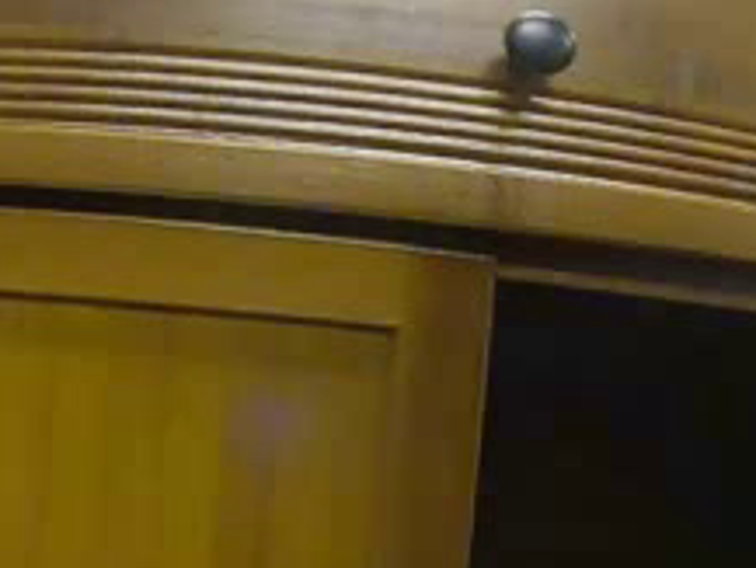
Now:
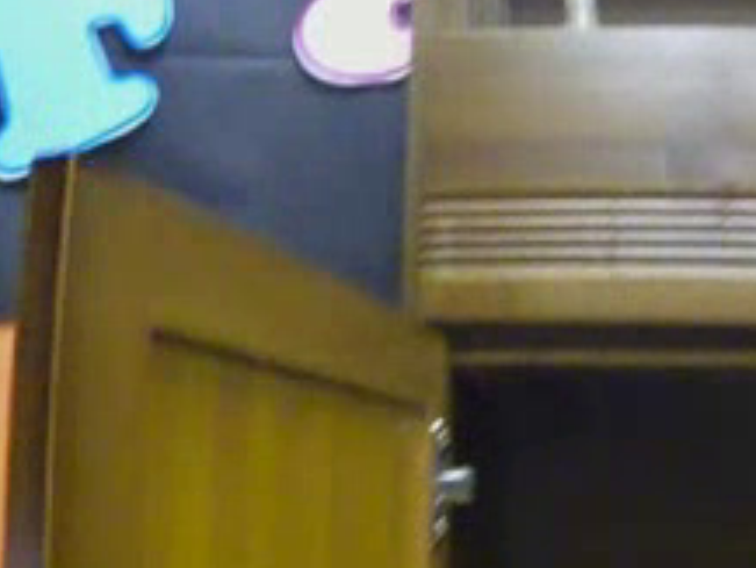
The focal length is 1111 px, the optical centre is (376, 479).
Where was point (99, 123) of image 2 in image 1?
out of view
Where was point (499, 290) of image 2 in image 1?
out of view
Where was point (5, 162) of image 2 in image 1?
out of view
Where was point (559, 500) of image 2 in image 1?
hidden
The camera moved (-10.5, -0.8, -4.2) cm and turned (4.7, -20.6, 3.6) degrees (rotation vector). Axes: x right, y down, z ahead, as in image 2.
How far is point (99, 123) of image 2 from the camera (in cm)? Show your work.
Match in image 1: out of view, so can't triangulate
Depth by eye ~ 84.8 cm
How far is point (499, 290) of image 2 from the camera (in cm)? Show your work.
Match in image 1: out of view, so can't triangulate
Depth by eye ~ 41.2 cm
